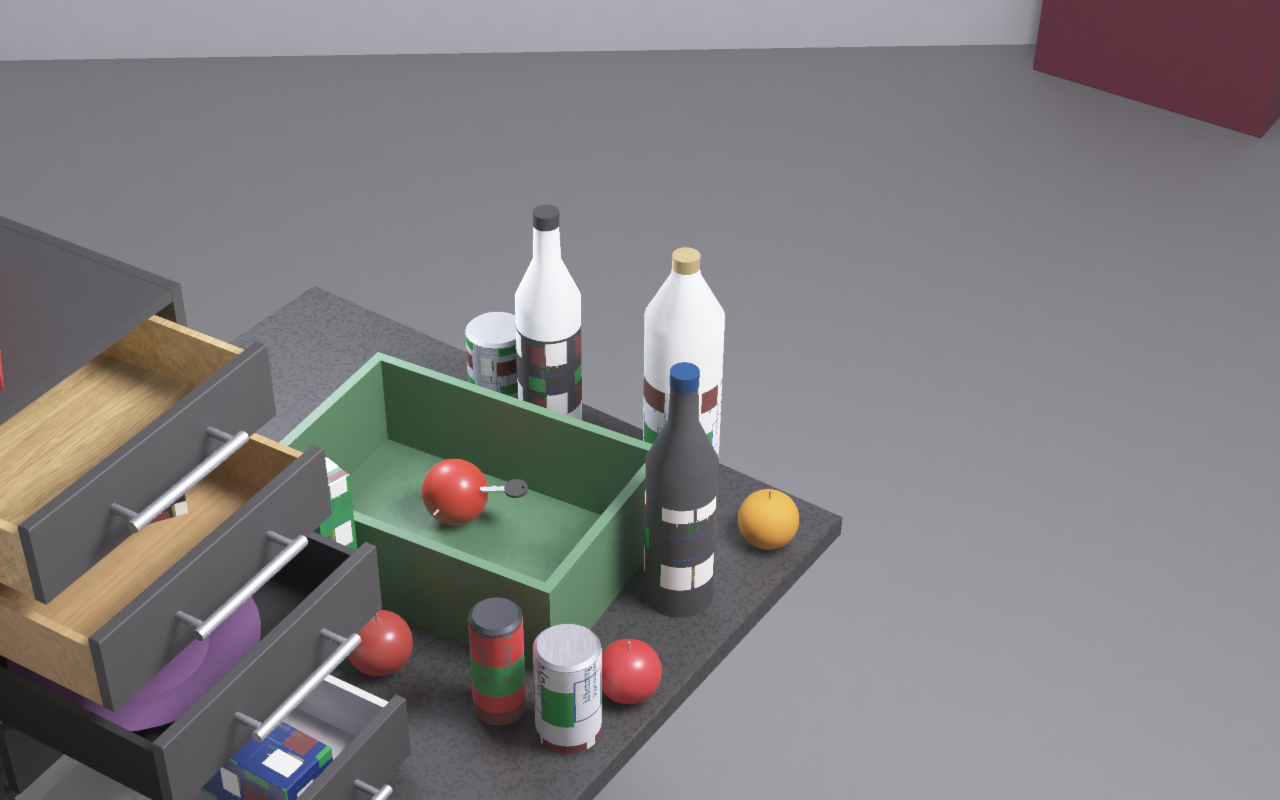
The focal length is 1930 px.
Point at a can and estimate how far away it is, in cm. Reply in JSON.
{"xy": [567, 688], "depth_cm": 185.5}
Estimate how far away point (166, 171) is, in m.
4.438
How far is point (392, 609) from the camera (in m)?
2.064
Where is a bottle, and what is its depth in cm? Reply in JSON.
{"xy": [549, 324], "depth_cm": 220.2}
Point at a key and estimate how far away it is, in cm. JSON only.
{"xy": [509, 488], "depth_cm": 214.5}
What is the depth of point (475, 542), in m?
2.161
